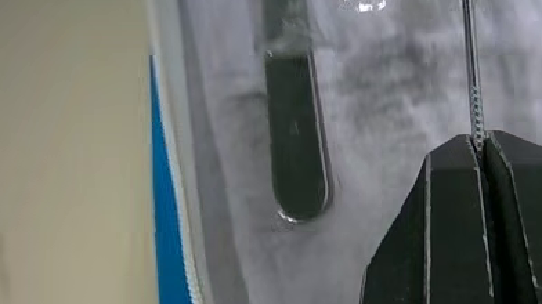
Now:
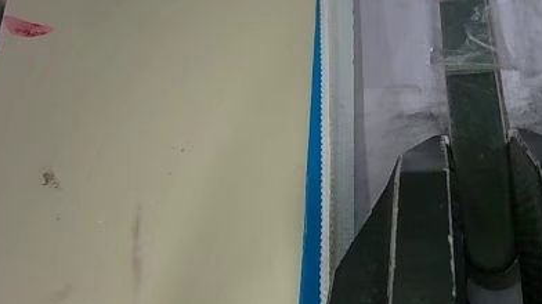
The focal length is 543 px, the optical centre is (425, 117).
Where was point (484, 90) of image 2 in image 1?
[293, 75]
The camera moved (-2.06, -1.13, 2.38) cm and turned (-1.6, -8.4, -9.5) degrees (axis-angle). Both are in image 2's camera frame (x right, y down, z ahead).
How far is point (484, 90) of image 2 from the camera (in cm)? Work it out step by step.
In image 1: (293, 75)
Lens distortion: small
Without the rotation = (293, 75) rotated by (1.6, 8.4, 9.5) degrees = (384, 47)
Disparity in x = 384 - 484 = -100 px
Pixels from centre = 384 - 425 = -41 px
Depth = (focal length × move right - pixels from centre × move ahead) / disparity = (543 × (-2.06) - (-41) × 2.38) / (-100) = (-1118.58 - (-97.58)) / (-100) = -1021 / (-100) = 10.2 cm
